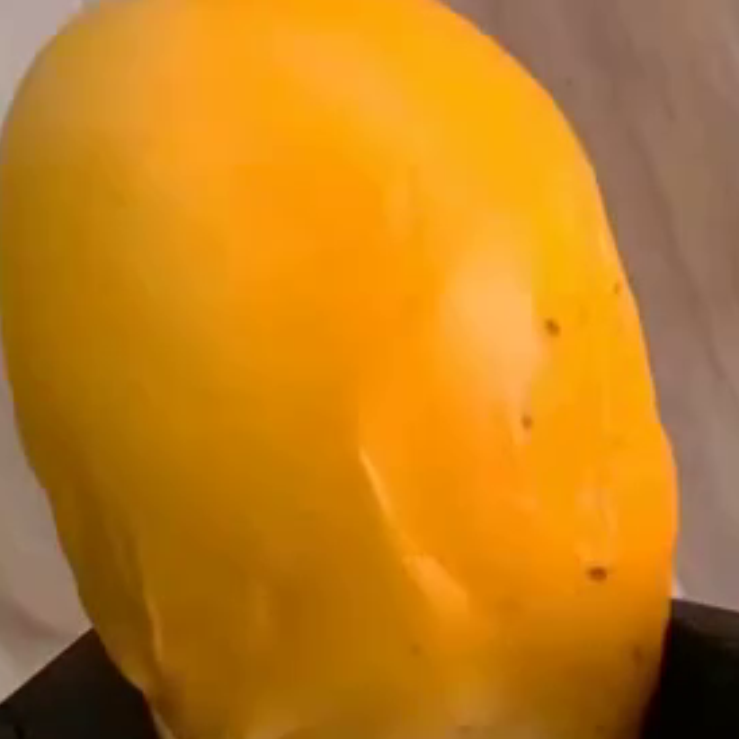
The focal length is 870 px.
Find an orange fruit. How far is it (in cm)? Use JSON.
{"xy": [327, 454], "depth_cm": 6.4}
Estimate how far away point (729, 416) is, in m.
0.152
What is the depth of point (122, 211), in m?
0.063
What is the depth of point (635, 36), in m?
0.131
